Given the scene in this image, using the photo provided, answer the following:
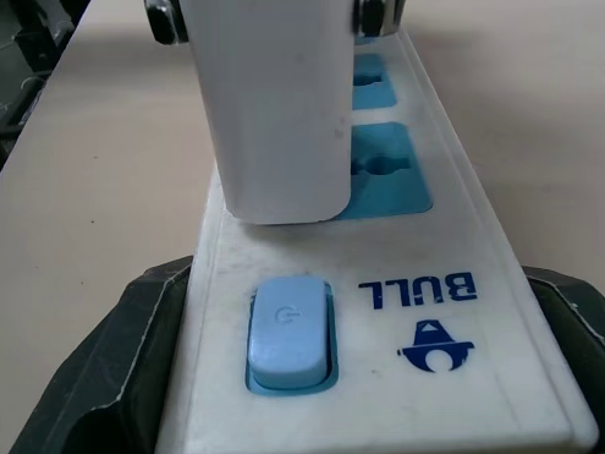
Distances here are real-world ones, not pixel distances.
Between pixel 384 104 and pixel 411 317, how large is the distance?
6.2 centimetres

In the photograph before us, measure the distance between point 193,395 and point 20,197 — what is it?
0.439 ft

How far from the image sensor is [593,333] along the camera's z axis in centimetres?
6.6

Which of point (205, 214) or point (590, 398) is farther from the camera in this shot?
point (205, 214)

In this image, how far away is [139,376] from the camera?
2.47 inches

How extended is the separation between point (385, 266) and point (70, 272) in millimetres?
100

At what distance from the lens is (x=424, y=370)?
2.55 inches

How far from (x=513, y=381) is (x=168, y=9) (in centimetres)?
6.8

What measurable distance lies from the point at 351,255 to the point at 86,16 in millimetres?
282

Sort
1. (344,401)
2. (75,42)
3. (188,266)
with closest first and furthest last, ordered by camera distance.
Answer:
(344,401), (188,266), (75,42)

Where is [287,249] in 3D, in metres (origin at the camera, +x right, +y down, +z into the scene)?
(-0.002, 0.004, 0.083)

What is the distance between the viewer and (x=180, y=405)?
0.06m

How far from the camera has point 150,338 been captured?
2.66 inches

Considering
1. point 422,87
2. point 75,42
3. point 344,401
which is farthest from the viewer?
point 75,42

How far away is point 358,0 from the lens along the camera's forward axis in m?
0.06

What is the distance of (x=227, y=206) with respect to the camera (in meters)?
0.09

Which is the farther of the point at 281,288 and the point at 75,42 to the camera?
the point at 75,42

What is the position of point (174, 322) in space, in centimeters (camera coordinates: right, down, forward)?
(-2.0, 1.5, 7.4)

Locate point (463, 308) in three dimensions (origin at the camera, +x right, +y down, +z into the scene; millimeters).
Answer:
(24, 12, 71)

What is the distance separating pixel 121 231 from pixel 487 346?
11.7cm

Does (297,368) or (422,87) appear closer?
(297,368)

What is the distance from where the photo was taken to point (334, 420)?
61 millimetres

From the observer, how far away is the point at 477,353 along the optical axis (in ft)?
0.22
